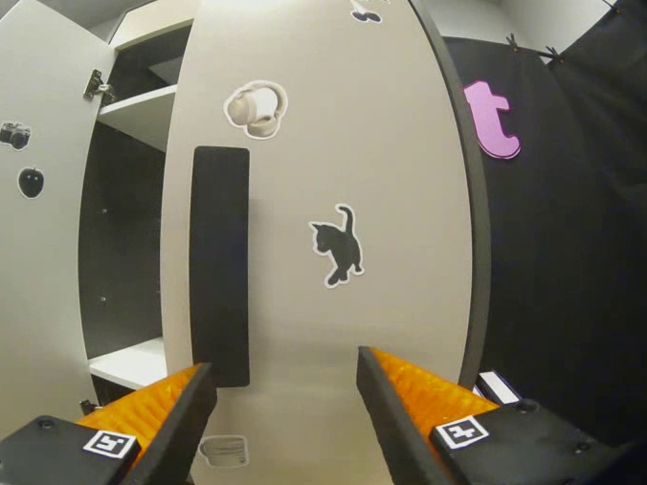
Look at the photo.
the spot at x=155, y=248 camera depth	59.0 cm
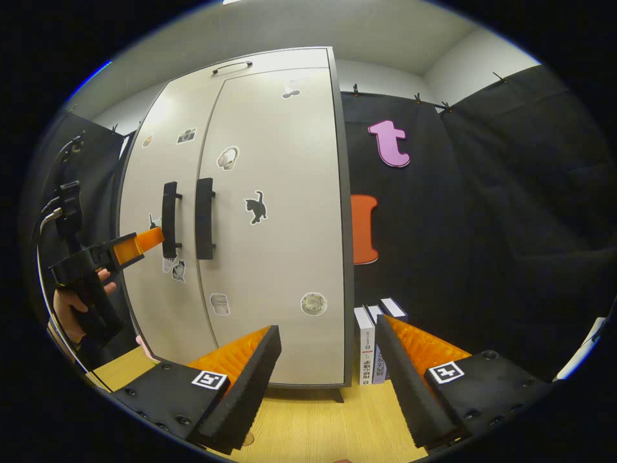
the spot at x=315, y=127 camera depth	32.8 cm
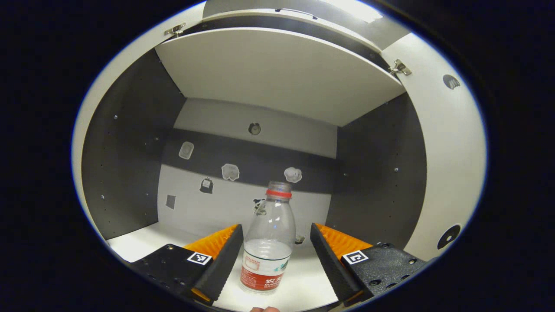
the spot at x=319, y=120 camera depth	37.7 cm
